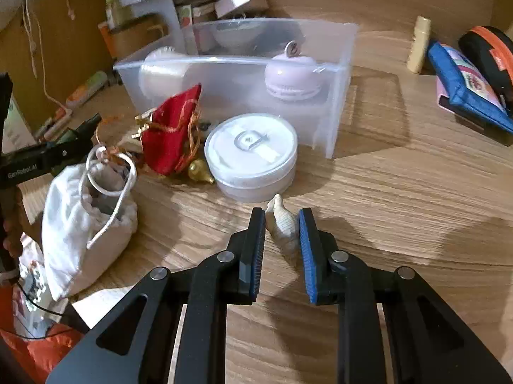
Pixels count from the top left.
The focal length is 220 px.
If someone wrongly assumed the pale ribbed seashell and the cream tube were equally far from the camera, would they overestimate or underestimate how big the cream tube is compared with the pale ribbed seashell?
underestimate

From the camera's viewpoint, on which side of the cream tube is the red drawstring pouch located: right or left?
left

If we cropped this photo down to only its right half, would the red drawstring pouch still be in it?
no

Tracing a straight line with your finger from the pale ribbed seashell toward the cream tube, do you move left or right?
right

